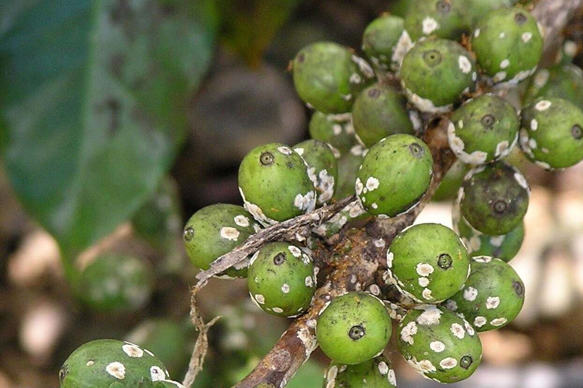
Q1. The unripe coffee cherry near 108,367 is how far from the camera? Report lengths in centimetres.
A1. 17.2 centimetres.

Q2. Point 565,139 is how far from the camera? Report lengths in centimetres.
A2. 18.7 centimetres.

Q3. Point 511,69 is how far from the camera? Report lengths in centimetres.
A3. 18.8 centimetres.

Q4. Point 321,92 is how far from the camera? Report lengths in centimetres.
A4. 19.9 centimetres.

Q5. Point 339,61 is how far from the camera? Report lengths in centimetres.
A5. 19.9 centimetres.

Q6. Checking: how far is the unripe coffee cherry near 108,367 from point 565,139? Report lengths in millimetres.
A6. I get 71 millimetres.

